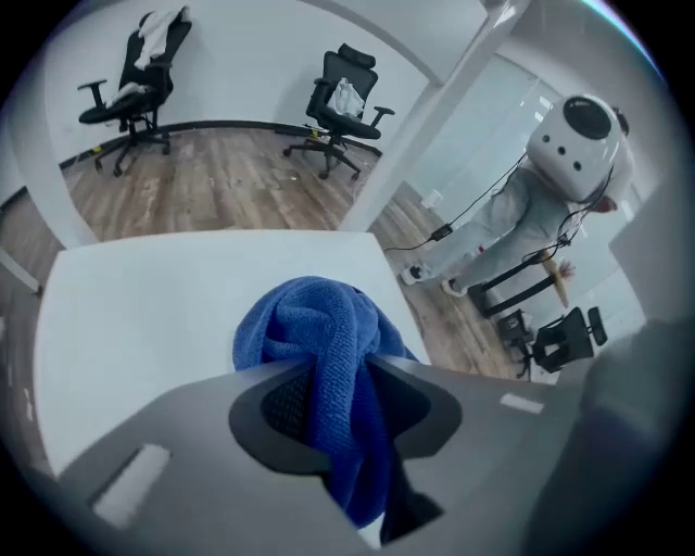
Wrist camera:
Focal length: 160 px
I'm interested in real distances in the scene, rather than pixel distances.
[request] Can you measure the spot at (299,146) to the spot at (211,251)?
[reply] The direct distance between the spot at (299,146) and the spot at (211,251) works out to 141.5 cm.
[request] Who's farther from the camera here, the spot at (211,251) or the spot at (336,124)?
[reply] Between the spot at (336,124) and the spot at (211,251), the one that lies farther from the camera is the spot at (336,124).
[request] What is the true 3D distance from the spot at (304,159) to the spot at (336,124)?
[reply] Measured in 3D, the distance from the spot at (304,159) to the spot at (336,124) is 41.0 cm.
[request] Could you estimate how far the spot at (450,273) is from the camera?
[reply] From the viewpoint of this photo, the spot at (450,273) is 127.4 cm away.
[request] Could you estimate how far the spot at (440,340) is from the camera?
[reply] From the lens, the spot at (440,340) is about 82.2 cm away.
